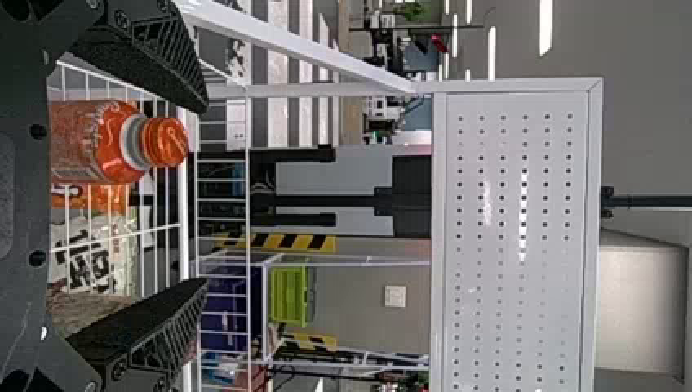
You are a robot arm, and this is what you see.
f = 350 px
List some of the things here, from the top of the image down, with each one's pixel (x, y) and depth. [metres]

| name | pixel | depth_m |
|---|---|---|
| white perforated metal panel | [518, 188] | 0.421 |
| green plastic crate | [292, 289] | 1.861 |

